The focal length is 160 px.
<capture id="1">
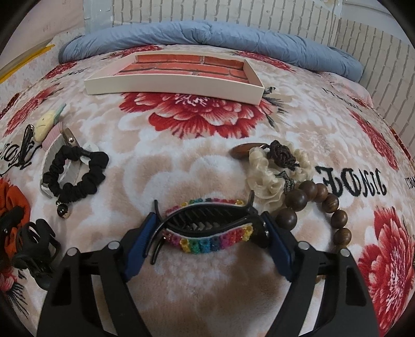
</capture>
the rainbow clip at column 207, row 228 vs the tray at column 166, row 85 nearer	The rainbow clip.
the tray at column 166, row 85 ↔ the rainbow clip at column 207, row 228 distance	22.1 centimetres.
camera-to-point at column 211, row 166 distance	15.4 centimetres.
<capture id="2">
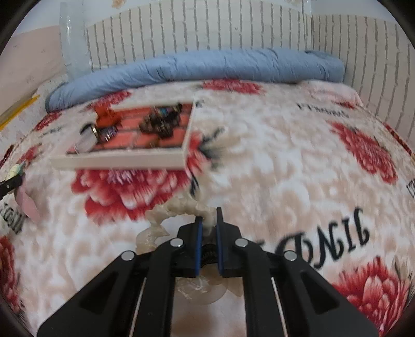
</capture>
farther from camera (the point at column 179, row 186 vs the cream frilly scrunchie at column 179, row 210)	The point at column 179, row 186.
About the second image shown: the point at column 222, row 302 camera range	10.8 centimetres.
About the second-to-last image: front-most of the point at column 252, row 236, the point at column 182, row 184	The point at column 252, row 236.
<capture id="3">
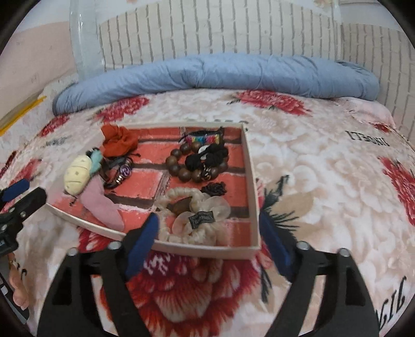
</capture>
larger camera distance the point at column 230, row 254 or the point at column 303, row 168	The point at column 303, row 168.
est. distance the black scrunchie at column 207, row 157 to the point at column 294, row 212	13.8 centimetres.
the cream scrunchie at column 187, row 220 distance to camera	16.5 centimetres.
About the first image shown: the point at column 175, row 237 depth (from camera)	9.4 centimetres.
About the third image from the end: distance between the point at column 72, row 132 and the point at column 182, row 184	18.9 centimetres.
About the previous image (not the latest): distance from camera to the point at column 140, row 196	20.8 centimetres.
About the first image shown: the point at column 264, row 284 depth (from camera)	8.3 centimetres.
